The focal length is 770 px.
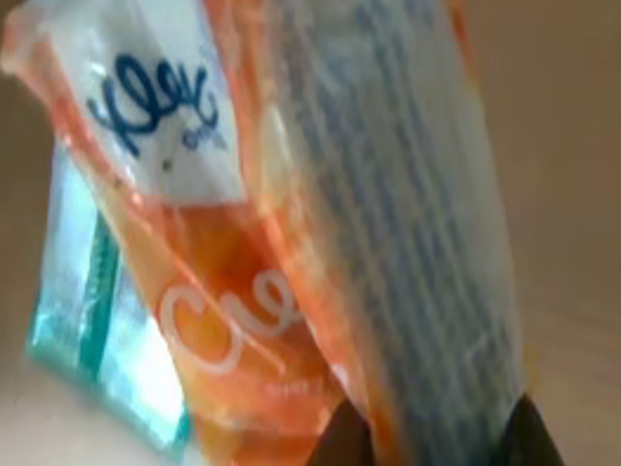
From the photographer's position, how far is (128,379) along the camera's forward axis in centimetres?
48.3

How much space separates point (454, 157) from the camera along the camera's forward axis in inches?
3.13

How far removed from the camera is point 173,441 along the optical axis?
0.474 m

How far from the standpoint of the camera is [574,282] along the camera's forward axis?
11.81 inches

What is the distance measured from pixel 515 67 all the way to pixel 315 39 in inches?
9.48

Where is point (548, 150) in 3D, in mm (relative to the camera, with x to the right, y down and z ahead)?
(95, -33, 295)

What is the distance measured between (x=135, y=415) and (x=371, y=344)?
1.434 ft

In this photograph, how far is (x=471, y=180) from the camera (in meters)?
0.081

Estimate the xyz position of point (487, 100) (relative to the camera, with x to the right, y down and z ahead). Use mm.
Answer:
(73, -54, 306)

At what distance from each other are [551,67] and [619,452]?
0.158 m

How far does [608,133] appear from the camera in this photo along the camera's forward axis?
0.278m

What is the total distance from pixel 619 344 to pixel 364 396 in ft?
0.805

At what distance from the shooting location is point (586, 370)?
0.305 metres

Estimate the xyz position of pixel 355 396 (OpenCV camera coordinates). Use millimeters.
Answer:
(5, 17, 81)

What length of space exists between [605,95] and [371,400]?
0.232 meters

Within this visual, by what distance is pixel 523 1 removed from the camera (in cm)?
28.7

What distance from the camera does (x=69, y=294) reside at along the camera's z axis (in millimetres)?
500
